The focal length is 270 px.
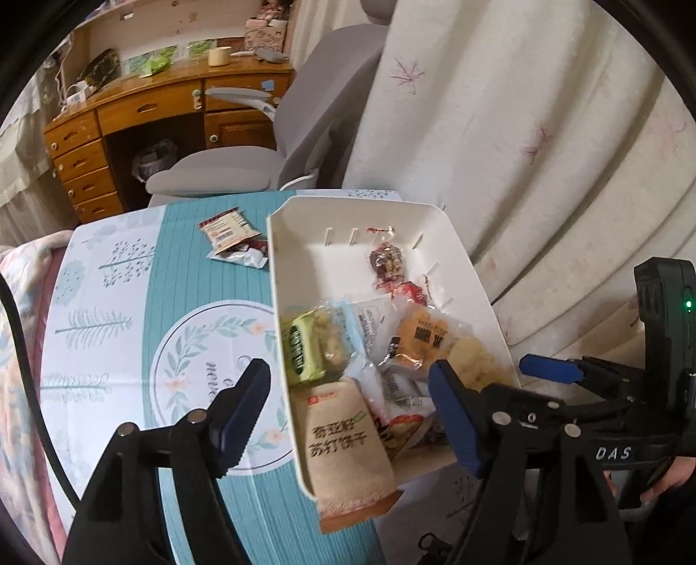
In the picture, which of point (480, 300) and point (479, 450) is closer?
point (479, 450)

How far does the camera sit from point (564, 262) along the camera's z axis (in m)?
0.217

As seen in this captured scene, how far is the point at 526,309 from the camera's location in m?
0.285

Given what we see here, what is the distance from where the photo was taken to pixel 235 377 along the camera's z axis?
0.909ft

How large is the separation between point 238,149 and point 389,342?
36.18 inches

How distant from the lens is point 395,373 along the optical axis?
0.263m

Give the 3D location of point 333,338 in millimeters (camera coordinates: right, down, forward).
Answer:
(-13, 45, 276)

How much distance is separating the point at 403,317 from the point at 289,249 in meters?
0.188

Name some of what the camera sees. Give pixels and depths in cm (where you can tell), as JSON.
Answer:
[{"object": "curtain", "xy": [544, 131], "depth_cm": 20.0}, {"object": "green pastry pack", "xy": [301, 349], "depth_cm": 23.5}, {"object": "white bin", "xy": [453, 244], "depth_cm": 36.3}, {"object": "wooden desk", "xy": [144, 113]}, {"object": "grey office chair", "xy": [279, 131], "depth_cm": 72.4}, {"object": "beige cracker pack", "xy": [344, 448], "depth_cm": 18.3}]

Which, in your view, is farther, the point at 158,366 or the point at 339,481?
the point at 158,366

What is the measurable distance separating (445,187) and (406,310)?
25.6 cm

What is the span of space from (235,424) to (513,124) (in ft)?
1.280

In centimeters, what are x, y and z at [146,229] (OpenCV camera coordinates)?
(-33.0, -10.7, 34.2)

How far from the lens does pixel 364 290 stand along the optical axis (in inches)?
14.81

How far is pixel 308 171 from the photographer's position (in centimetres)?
58.0

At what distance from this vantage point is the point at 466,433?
0.239 ft

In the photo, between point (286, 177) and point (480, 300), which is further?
point (286, 177)

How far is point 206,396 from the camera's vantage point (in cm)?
25.7
